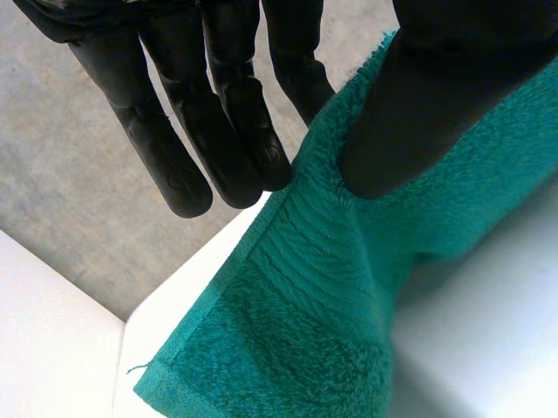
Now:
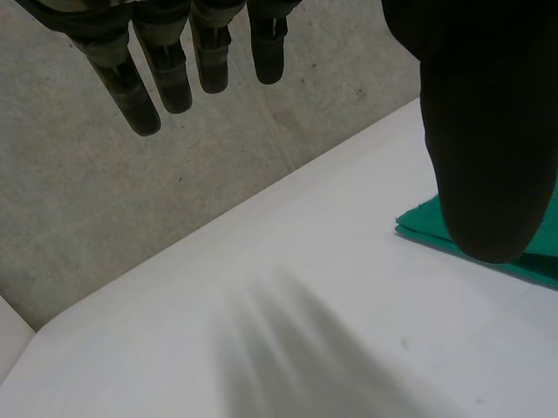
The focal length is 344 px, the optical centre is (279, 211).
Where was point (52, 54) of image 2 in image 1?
[89, 99]
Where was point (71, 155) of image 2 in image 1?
[120, 179]
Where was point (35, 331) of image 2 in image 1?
[124, 322]
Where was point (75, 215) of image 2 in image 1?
[134, 227]
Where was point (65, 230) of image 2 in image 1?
[129, 240]
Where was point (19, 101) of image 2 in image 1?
[72, 144]
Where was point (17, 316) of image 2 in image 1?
[109, 312]
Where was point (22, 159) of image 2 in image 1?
[84, 191]
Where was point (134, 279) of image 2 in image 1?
[193, 269]
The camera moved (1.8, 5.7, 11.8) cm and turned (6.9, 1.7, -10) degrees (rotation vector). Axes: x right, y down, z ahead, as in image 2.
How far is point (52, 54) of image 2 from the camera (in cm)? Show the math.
Match in image 1: (89, 99)
Lens distortion: small
Corrected for the turn = (89, 99) rotated by (-6.9, -1.7, 10) degrees = (101, 111)
Disparity in y = 111 − 54 = 57 px
Pixels from centre = 111 − 211 = -100 px
Depth = (focal length × move down − pixels from centre × move ahead) / disparity = (344 × 5.7 − (-100) × 11.8) / 57 = (1960.8 − (-1180)) / 57 = 3140.8 / 57 = 55.1 cm
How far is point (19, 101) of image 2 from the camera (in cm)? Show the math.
Match in image 1: (72, 144)
Lens distortion: small
Corrected for the turn = (72, 144) rotated by (-6.9, -1.7, 10) degrees = (74, 150)
Disparity in x = 74 − 19 = 55 px
Pixels from centre = 74 − 279 = -205 px
Depth = (focal length × move right − pixels from centre × move ahead) / disparity = (344 × 1.8 − (-205) × 11.8) / 55 = (619.2 − (-2419)) / 55 = 3038.2 / 55 = 55.2 cm
